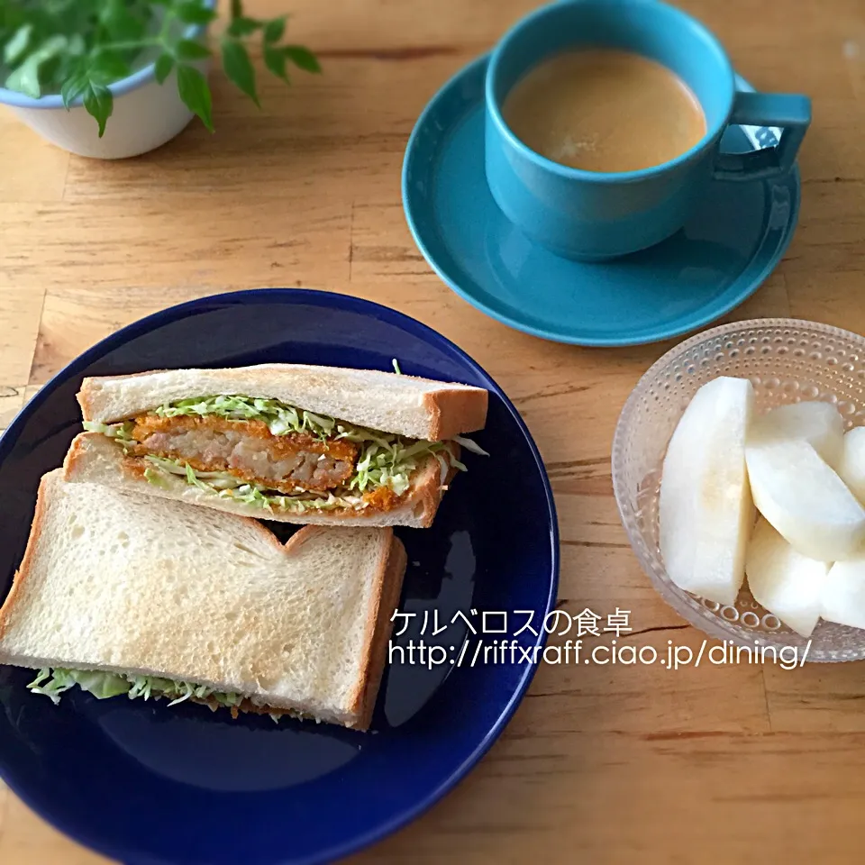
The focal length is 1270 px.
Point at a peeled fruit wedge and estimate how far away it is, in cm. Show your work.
Location: (707, 492)
Edge pixels: (700, 595), (716, 378)
Apparent size = sqrt((716 - 700)**2 + (595 - 378)**2) = 218 px
Real size ~ 7.0 cm
Depth = focal length * real size / apparent size = 1270 * 7.0 / 218 = 40.8 cm
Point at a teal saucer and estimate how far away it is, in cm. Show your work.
Location: (576, 286)
Edge pixels: (403, 202), (768, 275)
Apparent size = sqrt((768 - 403)**2 + (275 - 202)**2) = 372 px
Real size ~ 13.7 cm
Depth = focal length * real size / apparent size = 1270 * 13.7 / 372 = 46.8 cm
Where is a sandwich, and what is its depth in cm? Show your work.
Location: (280, 440)
Edge pixels: (78, 436), (482, 450)
Apparent size = sqrt((482 - 78)**2 + (450 - 436)**2) = 404 px
Real size ~ 13.9 cm
Depth = focal length * real size / apparent size = 1270 * 13.9 / 404 = 43.7 cm
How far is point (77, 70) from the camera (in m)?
0.442
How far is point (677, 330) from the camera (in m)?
0.450
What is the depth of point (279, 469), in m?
0.440
